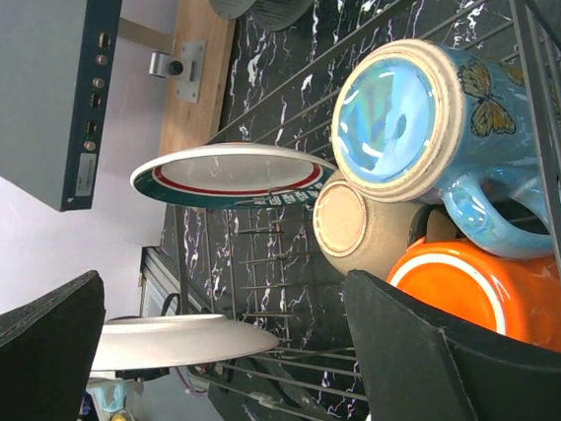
[request] Is the spot at pixel 81,391 nearer to the camera than the spot at pixel 323,79, or the other way round?
[reply] the spot at pixel 81,391
[request] Is the spot at pixel 322,33 nearer to the camera than the spot at pixel 184,80, or the other way round?
[reply] the spot at pixel 322,33
[request] What distance separates the spot at pixel 554,104 from the camera?
[reply] around 244 mm
[request] What's the depth to the spot at pixel 479,65?
[reply] around 217 mm
[request] The spot at pixel 465,222 is how far from the camera?
[reply] around 214 mm
